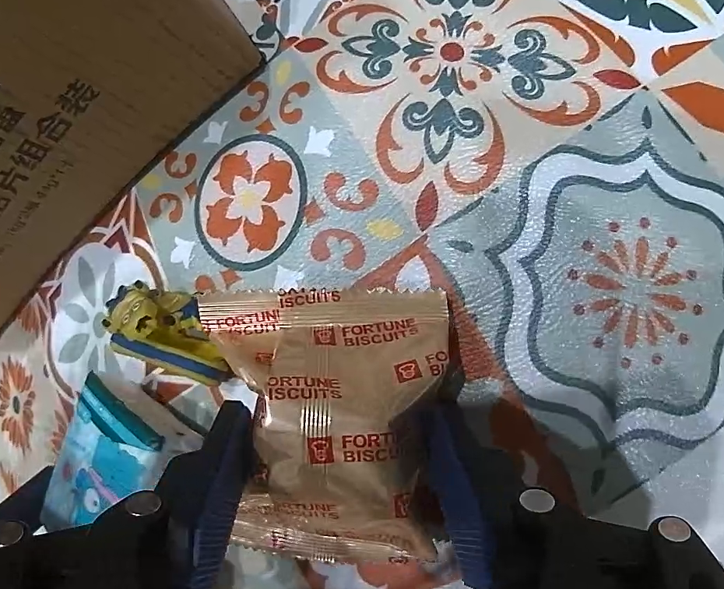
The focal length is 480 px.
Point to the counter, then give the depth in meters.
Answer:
(680,234), 0.119 meters

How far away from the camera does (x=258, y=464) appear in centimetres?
11.2

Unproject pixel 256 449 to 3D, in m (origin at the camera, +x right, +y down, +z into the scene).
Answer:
(-0.025, 0.038, 0.111)

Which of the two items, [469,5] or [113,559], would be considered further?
[469,5]

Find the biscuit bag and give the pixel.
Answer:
(338, 413)

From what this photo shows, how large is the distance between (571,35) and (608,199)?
0.197ft

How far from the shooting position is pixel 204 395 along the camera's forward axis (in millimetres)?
166

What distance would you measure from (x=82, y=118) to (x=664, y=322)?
0.658 ft

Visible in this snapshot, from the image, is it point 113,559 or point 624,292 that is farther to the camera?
point 624,292

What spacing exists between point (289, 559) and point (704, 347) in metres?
0.149

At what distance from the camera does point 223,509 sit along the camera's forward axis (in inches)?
3.44

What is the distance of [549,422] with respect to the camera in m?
0.126

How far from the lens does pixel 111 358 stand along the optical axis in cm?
18.5

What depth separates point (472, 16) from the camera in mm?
148

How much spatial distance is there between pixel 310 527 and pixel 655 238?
0.409 feet

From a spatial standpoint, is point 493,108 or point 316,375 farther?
point 493,108

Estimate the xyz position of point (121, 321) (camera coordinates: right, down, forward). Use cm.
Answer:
(-8.1, 0.9, 14.8)

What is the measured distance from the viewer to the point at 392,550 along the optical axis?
4.38 inches

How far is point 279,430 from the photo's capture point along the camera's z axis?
0.108 metres
